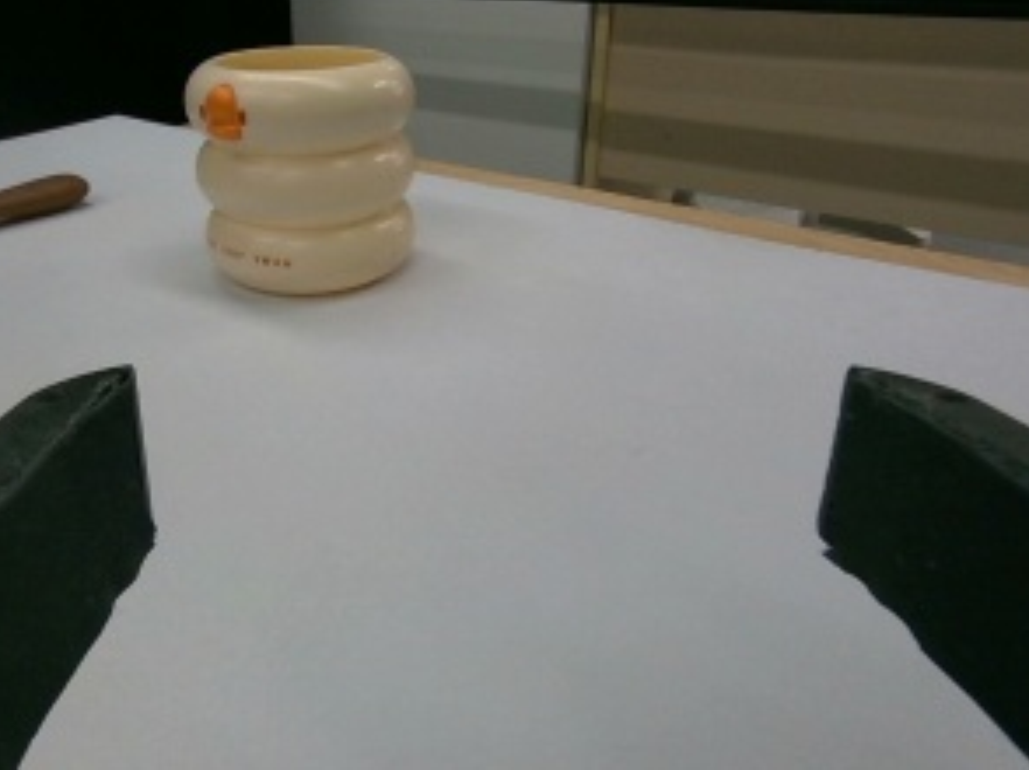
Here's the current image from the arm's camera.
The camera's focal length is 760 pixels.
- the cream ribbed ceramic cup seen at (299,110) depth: 0.31 m.
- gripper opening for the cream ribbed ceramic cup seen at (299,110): 0.10 m.
